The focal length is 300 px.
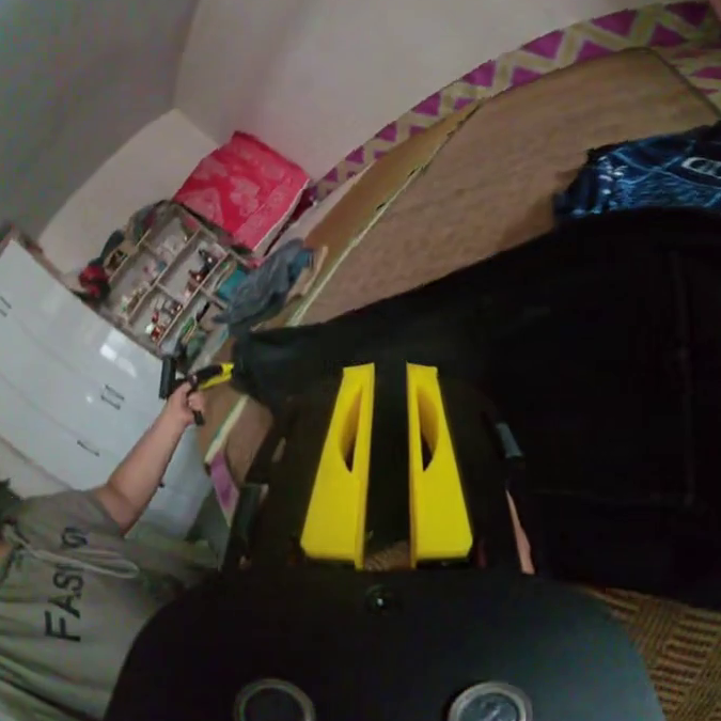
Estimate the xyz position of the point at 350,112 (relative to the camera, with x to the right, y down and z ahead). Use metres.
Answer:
(-0.150, -2.289, 2.308)

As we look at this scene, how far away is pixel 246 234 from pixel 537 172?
345.0 cm

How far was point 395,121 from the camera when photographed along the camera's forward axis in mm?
2183

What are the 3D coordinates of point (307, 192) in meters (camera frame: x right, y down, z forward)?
(-0.711, -2.105, 3.531)

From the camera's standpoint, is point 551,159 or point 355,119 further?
point 355,119

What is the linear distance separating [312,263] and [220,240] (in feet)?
9.984

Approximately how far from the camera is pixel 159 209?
10.711ft

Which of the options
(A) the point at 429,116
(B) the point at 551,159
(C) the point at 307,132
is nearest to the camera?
(B) the point at 551,159

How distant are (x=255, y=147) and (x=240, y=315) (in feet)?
10.501

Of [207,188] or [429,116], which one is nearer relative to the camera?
[429,116]

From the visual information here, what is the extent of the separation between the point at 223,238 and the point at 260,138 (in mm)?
1330

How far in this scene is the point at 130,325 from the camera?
3.227m

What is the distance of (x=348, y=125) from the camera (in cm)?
245.8

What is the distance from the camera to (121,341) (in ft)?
8.725

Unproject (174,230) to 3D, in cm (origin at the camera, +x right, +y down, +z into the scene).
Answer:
(-243.9, -168.0, 340.4)

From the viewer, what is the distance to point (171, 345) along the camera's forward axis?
11.594 ft

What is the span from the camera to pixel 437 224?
747 millimetres

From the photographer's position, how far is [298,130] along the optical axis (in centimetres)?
278.6

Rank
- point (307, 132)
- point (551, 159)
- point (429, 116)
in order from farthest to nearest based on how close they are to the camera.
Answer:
point (307, 132)
point (429, 116)
point (551, 159)

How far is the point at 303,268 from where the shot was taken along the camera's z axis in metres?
1.218

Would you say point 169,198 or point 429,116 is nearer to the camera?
point 429,116

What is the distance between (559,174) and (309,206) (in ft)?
12.060

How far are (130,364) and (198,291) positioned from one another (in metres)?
1.292
